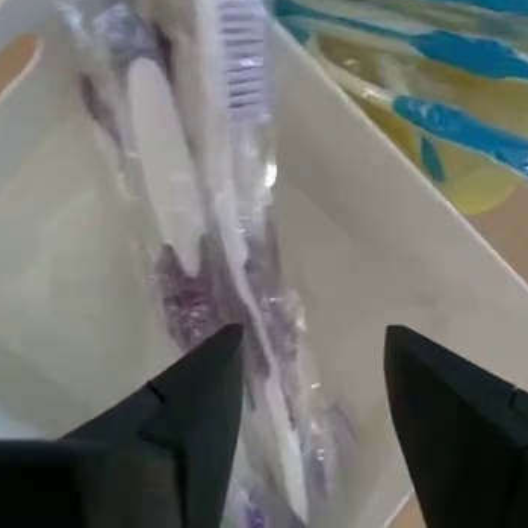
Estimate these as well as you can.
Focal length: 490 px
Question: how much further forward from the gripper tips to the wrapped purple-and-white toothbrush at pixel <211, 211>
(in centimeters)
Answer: 3.9

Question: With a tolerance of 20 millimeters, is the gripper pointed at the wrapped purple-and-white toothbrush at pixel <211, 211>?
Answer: no

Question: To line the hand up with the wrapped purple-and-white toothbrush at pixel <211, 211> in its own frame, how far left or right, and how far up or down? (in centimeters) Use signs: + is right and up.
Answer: -2.6, 2.1

